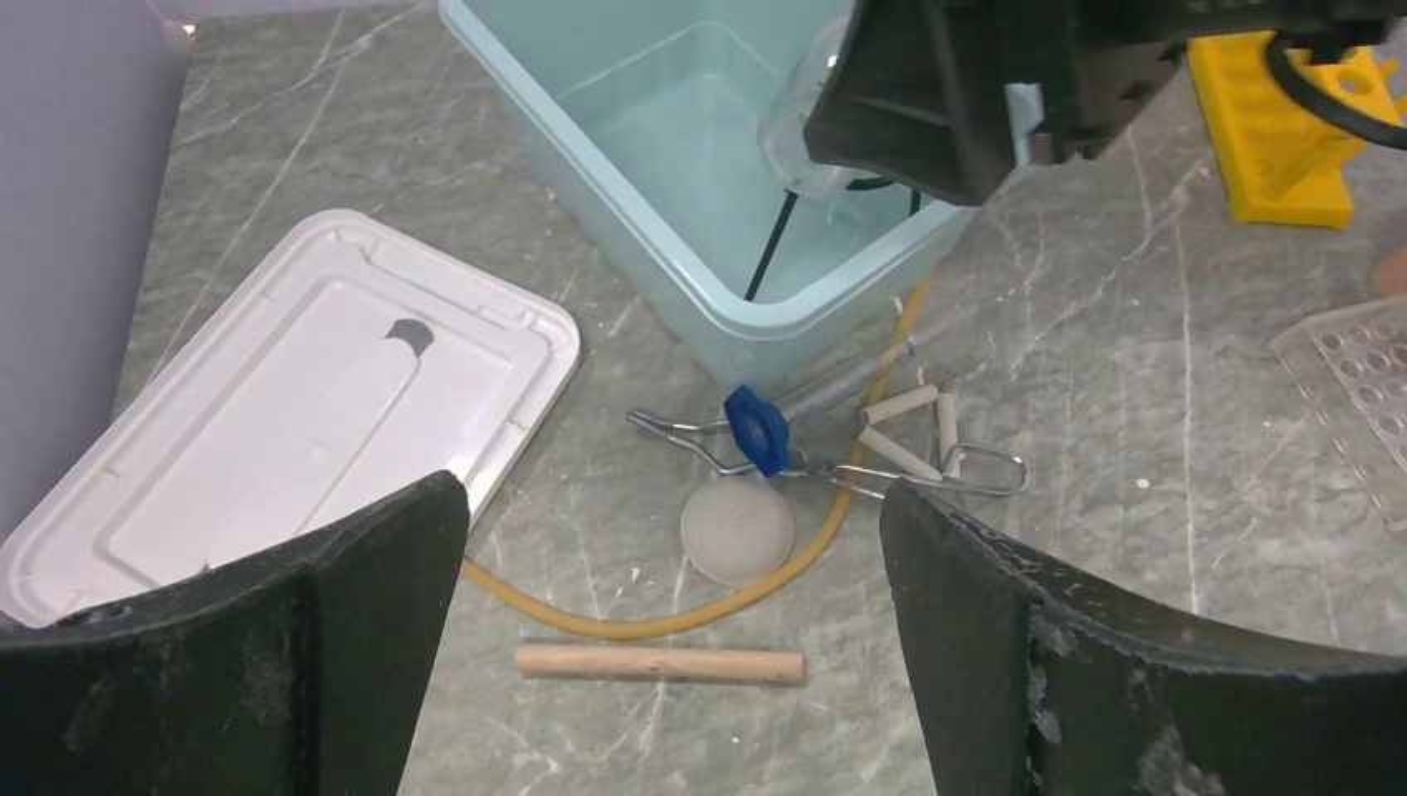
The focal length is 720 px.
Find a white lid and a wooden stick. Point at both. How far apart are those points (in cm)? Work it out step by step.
White lid: at (374, 372), depth ≈ 44.7 cm
Wooden stick: at (540, 659), depth ≈ 37.2 cm
Offset in the image plane ≈ 19.5 cm
Depth offset = 44.7 - 37.2 = 7.5 cm
Total distance = √(offset in the image plane² + depth offset²) = √(19.5² + 7.5²) = 20.9 cm
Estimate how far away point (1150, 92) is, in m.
0.19
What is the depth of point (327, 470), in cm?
42.1
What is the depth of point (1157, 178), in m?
0.53
